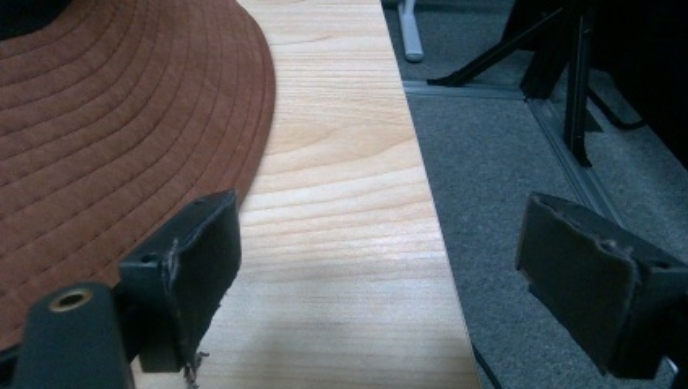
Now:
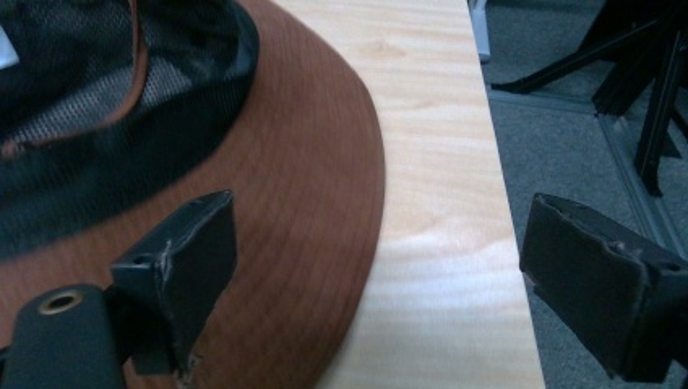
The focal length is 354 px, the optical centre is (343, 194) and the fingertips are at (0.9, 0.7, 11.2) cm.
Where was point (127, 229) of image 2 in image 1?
out of view
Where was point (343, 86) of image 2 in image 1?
[227, 17]
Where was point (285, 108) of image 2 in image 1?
[151, 27]
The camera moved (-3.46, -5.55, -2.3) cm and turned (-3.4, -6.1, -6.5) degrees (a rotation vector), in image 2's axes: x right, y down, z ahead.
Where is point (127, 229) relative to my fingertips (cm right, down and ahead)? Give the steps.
Same point in image 1: out of view, so can't triangulate
Depth by eye ~ 17.2 cm
Right of the camera = (x - centre x) * depth / focal length = (127 - 343) * 17.2 / 354 = -10.5 cm
Down from the camera = (y - centre y) * depth / focal length = (229 - 194) * 17.2 / 354 = 1.7 cm
Offset = (right, down, depth) - fingertips = (-10.5, 1.7, 17.2) - (0.9, 0.7, 11.2) = (-11.4, 1.0, 6.0) cm
Between the fingers? no
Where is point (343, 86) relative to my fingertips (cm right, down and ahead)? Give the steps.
Same point in image 1: (227, 17)
Lens distortion: small
Without the rotation = (227, 17) rotated by (3.4, 6.1, 6.5) degrees = (286, -15)
Shift in y = -15 - 86 = -101 px
Pixels from centre = -15 - 194 = -209 px
Depth = (focal length * move down - pixels from centre * move ahead) / shift = (354 * (-5.55) - (-209) * (-2.3)) / (-101) = (-1964.7 - 480.7) / (-101) = -2445.4 / (-101) = 24.2 cm
Right of the camera = (x - centre x) * depth / focal length = (343 - 343) * 24.2 / 354 = 0.0 cm
Down from the camera = (y - centre y) * depth / focal length = (86 - 194) * 24.2 / 354 = -7.4 cm
Offset = (right, down, depth) - fingertips = (0.0, -7.4, 24.2) - (0.9, 0.7, 11.2) = (-0.9, -8.1, 13.0) cm
Between the fingers? no
